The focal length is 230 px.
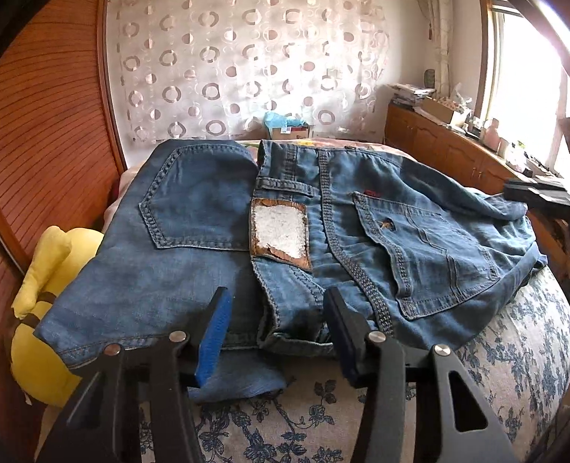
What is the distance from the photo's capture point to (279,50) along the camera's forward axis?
4.289 feet

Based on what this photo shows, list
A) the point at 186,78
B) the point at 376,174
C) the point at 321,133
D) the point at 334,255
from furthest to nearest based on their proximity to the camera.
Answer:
1. the point at 321,133
2. the point at 186,78
3. the point at 376,174
4. the point at 334,255

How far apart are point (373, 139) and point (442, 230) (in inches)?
77.06

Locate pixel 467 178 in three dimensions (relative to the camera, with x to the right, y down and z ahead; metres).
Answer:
(1.169, -0.345, 1.099)

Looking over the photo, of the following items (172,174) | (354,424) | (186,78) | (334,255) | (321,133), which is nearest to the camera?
(354,424)

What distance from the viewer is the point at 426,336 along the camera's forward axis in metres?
0.13

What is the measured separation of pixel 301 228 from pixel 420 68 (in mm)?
2380

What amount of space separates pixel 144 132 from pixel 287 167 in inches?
72.25

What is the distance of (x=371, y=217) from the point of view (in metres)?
0.21

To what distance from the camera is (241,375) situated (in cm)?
10.0

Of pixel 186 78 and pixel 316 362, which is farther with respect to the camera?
pixel 186 78

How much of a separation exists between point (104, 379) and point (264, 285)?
98mm

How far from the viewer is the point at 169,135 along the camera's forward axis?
1546 mm

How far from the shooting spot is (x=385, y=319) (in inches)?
5.24

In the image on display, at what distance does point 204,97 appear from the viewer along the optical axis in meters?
1.43

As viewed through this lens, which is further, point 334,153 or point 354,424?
point 334,153

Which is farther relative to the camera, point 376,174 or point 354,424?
point 376,174

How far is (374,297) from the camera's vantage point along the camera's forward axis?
5.63 inches

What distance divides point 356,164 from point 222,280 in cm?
18.1

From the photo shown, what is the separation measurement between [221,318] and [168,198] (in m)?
0.14

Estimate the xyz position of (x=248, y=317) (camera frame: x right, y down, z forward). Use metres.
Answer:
(-0.021, 0.049, 0.124)

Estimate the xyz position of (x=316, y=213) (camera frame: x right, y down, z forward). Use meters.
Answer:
(0.028, -0.016, 0.207)

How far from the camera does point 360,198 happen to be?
0.22 m
